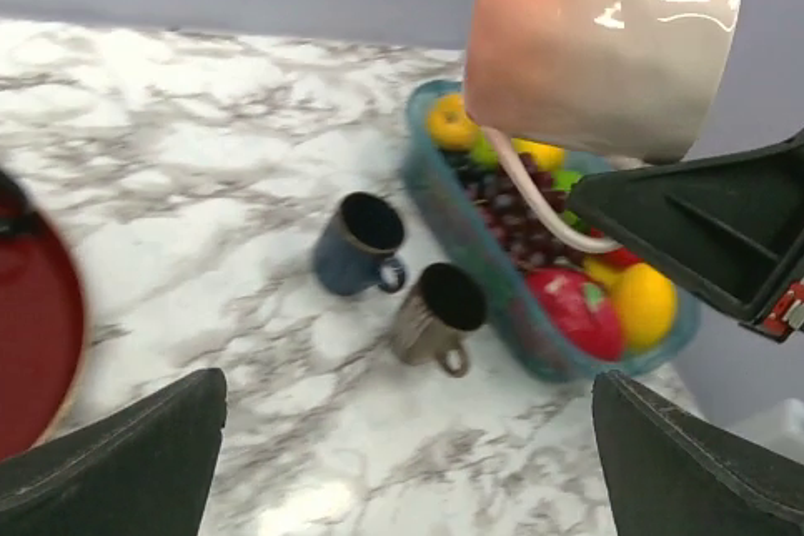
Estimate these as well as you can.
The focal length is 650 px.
Q: Are the fingertips left or right of the blue-grey mug at [355, 255] from this viewpoint? Format: JSON
A: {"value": "right"}
Q: Can you say whether the gripper must move left to come in line with the handle at [392, 285], which is not moving? Format: JSON
A: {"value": true}
Q: Along the gripper's pointing axis, does a displacement of 12 cm bring the fingertips beyond the plane level with the blue-grey mug at [355, 255]? Format: JSON
A: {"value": false}
